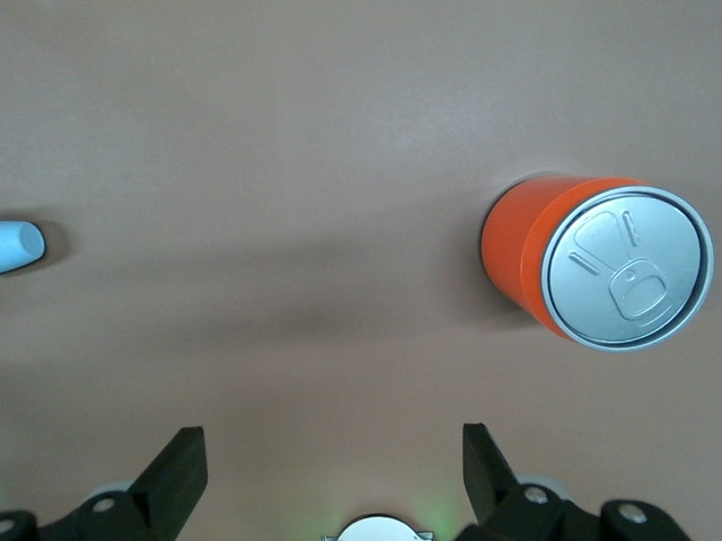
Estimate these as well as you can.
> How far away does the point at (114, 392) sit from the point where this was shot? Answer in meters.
approx. 0.665 m
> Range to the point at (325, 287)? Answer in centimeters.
approx. 62.2 cm
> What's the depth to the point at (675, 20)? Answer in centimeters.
approx. 54.0 cm
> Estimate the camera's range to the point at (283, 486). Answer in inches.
approx. 27.5 in
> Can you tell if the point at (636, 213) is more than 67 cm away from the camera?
no
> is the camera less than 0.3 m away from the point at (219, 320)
no
